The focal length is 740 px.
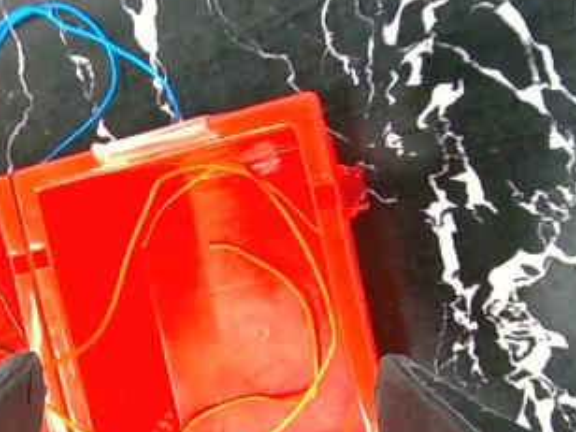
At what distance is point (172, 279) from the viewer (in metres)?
0.340

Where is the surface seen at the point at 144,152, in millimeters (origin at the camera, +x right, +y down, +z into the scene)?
(-50, -22, 255)

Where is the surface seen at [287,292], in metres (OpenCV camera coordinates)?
(-0.001, 0.035, 0.329)

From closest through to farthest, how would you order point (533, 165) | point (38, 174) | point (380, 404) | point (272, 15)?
point (380, 404) → point (38, 174) → point (533, 165) → point (272, 15)

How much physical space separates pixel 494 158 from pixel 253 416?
0.509 ft

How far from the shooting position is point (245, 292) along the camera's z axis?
0.333 metres

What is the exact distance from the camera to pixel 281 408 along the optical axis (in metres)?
0.333

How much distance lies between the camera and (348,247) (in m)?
0.249

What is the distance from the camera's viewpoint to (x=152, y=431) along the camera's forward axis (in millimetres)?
315

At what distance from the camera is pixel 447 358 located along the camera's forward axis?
0.319 meters

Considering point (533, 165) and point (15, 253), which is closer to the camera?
point (15, 253)

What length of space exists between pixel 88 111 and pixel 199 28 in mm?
66

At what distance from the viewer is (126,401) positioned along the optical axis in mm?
299

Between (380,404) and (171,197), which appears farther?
(171,197)

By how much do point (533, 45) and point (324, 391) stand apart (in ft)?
0.550

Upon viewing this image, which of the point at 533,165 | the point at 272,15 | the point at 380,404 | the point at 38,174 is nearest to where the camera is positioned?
the point at 380,404

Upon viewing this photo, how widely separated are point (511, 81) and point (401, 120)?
0.148ft

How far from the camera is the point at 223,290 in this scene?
33.5cm

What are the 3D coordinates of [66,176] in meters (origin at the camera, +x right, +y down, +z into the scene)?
(-0.082, -0.014, 0.265)

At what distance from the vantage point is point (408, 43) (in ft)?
1.036

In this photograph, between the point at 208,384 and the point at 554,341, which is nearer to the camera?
the point at 554,341

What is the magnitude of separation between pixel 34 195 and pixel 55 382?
0.237 feet

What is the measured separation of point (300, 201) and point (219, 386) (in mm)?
95
